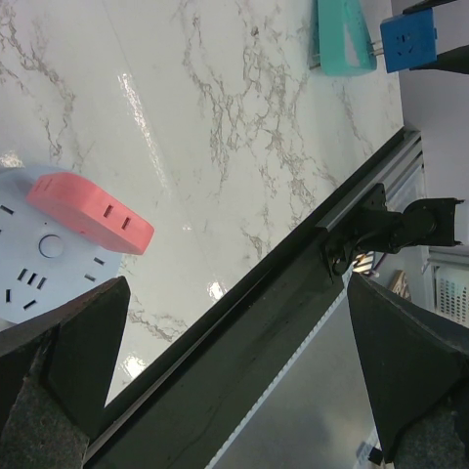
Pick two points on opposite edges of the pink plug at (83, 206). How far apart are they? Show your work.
Real size ≈ 7.0 cm
Edge pixels: (38, 179), (148, 245)
Size in the image = sqrt((148 - 38)^2 + (245 - 179)^2) = 128 px
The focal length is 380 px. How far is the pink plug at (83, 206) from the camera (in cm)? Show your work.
Distance from the camera = focal length * real size / size in the image = 380 * 7.0 / 128 = 20.8 cm
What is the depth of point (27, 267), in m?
0.230
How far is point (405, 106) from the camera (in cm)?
75.7
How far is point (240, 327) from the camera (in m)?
0.426
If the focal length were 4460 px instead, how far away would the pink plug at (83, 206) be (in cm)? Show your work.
Distance from the camera = focal length * real size / size in the image = 4460 * 7.0 / 128 = 243.9 cm
